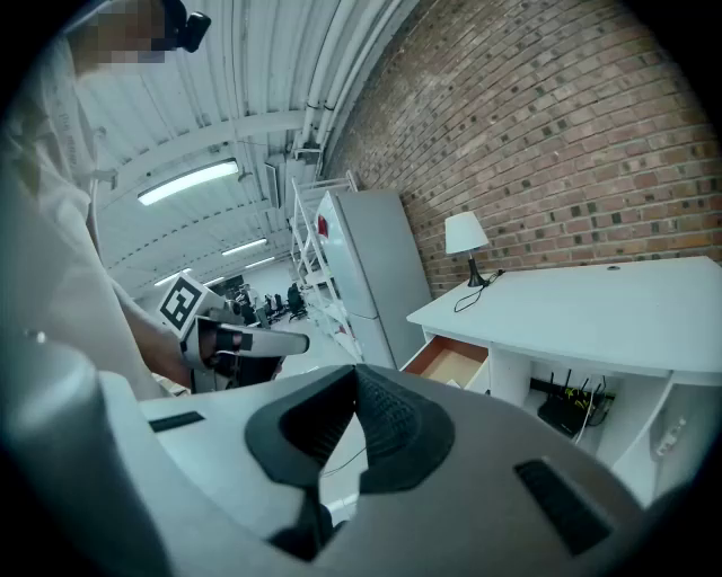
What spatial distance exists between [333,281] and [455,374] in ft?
3.93

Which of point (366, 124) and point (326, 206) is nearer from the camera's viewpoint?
point (326, 206)

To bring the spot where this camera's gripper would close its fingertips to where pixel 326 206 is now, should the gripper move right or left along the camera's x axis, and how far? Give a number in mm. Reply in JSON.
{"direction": "left", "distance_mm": 202}

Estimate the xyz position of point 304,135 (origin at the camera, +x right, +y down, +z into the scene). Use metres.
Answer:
(-0.593, -1.615, 1.469)

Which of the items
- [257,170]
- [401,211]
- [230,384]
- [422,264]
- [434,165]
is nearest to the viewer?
[230,384]

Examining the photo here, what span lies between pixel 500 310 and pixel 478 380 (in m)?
0.24

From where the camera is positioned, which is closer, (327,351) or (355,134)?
(355,134)

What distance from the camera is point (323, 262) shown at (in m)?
1.54

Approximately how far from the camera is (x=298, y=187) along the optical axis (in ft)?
4.72

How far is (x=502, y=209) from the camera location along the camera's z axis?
672 millimetres

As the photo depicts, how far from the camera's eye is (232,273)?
4.01m

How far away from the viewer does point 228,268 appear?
395.7cm

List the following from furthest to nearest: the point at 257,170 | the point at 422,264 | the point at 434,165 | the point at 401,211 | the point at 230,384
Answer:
the point at 257,170, the point at 422,264, the point at 401,211, the point at 434,165, the point at 230,384

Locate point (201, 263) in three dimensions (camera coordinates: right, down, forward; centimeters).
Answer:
(-429.6, -54.9, 367.0)

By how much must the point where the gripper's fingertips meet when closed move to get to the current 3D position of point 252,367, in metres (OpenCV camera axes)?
(-0.134, 0.060, 0.085)

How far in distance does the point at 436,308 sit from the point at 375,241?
0.59m

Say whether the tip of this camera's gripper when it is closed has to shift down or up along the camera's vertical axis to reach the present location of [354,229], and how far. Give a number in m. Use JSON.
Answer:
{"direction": "up", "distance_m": 0.391}

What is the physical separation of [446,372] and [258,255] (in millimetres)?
4882

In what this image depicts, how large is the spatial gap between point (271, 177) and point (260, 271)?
9.544ft

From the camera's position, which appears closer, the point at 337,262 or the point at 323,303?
the point at 337,262

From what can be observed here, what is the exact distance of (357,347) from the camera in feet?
5.14

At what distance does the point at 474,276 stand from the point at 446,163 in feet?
2.28

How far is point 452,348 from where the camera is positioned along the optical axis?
69.3cm

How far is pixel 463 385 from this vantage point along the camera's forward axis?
0.52 metres

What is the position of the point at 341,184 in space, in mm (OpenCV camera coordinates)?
(-179, -1042, 1639)

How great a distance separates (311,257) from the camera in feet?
7.51

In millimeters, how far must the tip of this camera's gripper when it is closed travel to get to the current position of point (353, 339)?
1550
